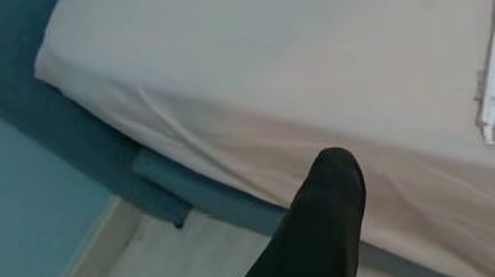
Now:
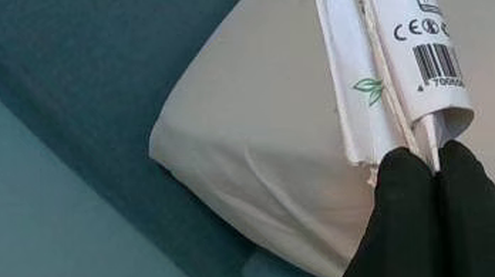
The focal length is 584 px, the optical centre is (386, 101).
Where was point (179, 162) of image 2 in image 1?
[71, 86]
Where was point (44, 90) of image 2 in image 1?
out of view
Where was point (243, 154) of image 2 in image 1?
[136, 87]
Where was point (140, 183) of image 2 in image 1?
[29, 100]
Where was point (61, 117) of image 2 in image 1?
out of view
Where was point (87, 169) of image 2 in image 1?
out of view
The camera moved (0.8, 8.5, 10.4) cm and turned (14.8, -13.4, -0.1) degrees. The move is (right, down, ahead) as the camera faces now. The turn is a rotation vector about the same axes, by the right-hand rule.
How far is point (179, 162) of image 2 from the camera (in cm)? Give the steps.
In image 1: (71, 86)
Lens distortion: small
Without the rotation = (71, 86) rotated by (-14.8, 13.4, 0.1) degrees = (225, 234)
Shift in y = 234 - 162 = 72 px
Pixels from centre = 234 - 101 = 133 px
Depth = (focal length × move down - pixels from centre × move ahead) / shift = (584 × 8.5 - 133 × 10.4) / 72 = (4964 - 1383.2) / 72 = 3580.8 / 72 = 49.7 cm
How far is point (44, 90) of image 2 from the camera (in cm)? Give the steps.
In image 1: out of view, so can't triangulate
Estimated depth ≈ 48.0 cm
